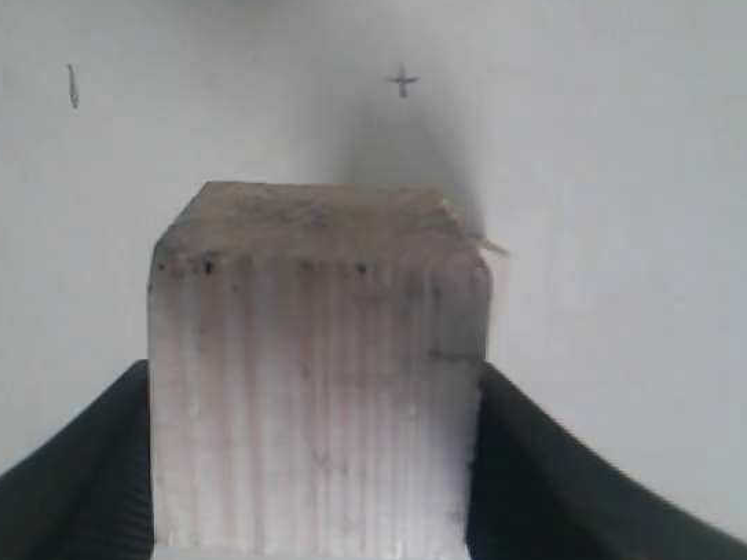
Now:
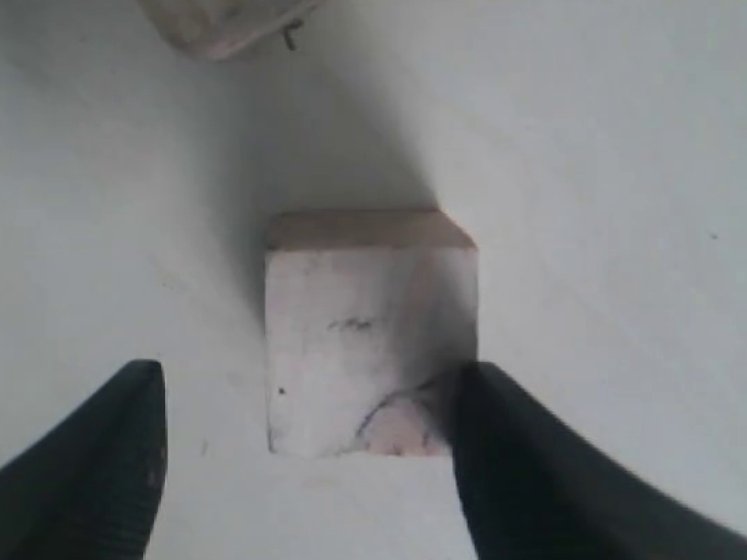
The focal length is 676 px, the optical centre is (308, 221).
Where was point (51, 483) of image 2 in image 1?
on the gripper
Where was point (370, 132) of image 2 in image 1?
[445, 169]
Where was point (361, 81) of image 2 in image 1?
[446, 131]
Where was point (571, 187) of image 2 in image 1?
[582, 237]
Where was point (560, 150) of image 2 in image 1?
[579, 209]
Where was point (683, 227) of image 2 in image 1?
[657, 282]
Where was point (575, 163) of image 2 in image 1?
[588, 220]
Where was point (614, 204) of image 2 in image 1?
[611, 255]
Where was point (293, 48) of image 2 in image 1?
[402, 98]
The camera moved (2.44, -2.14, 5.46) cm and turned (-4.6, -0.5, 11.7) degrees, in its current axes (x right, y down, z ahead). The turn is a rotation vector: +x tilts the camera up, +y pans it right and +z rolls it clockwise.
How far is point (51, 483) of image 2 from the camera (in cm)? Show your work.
In image 1: it moves with the camera, so can't triangulate
Depth: about 7.8 cm
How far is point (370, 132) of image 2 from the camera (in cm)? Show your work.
In image 1: (445, 169)
Lens distortion: small
Without the rotation = (445, 169) rotated by (4.6, 0.5, -11.7) degrees = (434, 86)
Shift in x = 434 - 370 = 64 px
Pixels from centre = 434 - 308 = 126 px
Depth = (focal length * move right - pixels from centre * move ahead) / shift = (676 * 2.44 - 126 * 5.46) / 64 = (1649.44 - 687.96) / 64 = 961.48 / 64 = 15.0 cm
